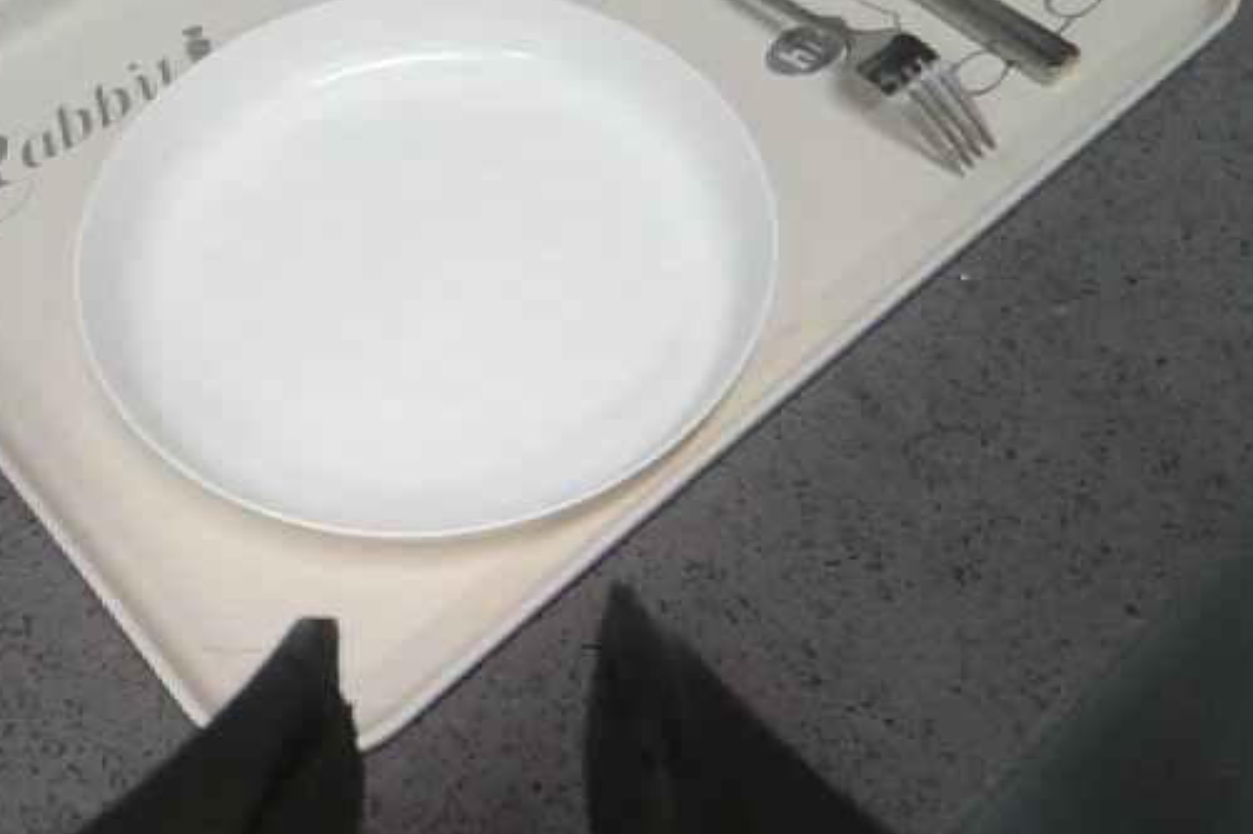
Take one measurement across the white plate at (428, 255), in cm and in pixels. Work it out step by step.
True size ≈ 18.2 cm
Opposite edges: (78, 262), (775, 262)
Size in pixels = 775 - 78 = 697 px
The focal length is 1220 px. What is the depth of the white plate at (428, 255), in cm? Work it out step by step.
Distance = focal length × true size / size in pixels = 1220 × 18.2 / 697 = 31.9 cm
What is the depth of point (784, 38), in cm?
38.0
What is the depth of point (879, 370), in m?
0.318
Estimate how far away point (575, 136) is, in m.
0.360
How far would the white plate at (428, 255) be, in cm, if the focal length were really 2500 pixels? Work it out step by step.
Distance = focal length × true size / size in pixels = 2500 × 18.2 / 697 = 65.3 cm
